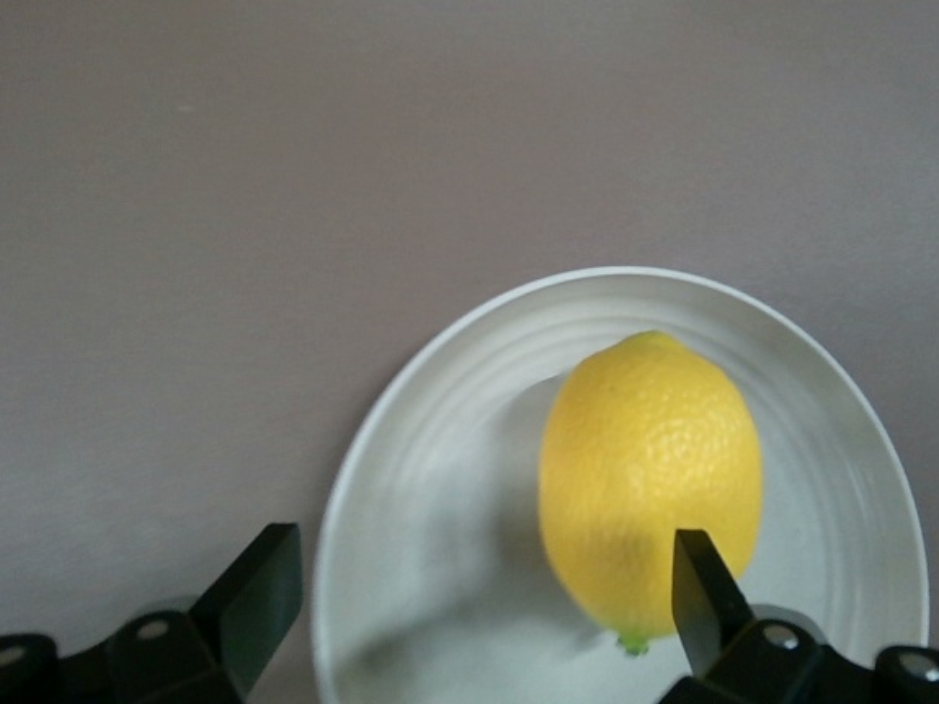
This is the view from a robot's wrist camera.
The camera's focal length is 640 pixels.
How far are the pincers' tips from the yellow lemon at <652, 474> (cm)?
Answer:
About 4.8cm straight-line.
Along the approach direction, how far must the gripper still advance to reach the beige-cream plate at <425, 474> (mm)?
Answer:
36mm or so.
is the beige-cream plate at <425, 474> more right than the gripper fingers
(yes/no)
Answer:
No.
